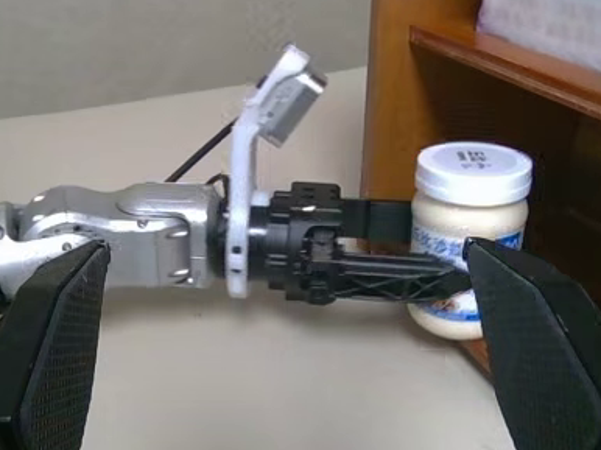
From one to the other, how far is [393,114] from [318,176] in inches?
5.99

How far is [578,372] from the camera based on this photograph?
78 millimetres

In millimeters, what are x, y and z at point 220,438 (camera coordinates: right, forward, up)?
(-39, 297, -104)

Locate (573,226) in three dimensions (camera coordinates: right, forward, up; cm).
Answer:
(17.9, 42.3, -0.1)

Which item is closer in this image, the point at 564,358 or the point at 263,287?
the point at 564,358

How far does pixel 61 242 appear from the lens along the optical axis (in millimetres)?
290

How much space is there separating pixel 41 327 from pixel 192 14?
0.888 meters

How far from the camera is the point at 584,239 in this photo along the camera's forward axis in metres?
0.411

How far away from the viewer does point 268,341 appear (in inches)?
13.85

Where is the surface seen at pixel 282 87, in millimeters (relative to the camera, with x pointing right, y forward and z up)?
(-9, 289, 64)

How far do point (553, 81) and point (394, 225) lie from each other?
0.104 m

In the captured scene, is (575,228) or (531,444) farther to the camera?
(575,228)

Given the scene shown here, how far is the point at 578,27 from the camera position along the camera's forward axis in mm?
272

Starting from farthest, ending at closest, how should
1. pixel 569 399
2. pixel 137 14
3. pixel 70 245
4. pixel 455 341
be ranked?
pixel 137 14 > pixel 455 341 > pixel 70 245 > pixel 569 399

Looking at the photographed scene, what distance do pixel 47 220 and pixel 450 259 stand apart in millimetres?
197

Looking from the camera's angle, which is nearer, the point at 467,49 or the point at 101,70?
the point at 467,49

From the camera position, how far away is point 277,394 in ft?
1.051

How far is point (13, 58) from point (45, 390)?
2.917 feet

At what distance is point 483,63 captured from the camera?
296 mm

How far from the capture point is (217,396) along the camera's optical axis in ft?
1.043

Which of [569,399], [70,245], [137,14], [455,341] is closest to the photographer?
[569,399]

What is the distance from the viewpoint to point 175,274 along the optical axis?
311 millimetres
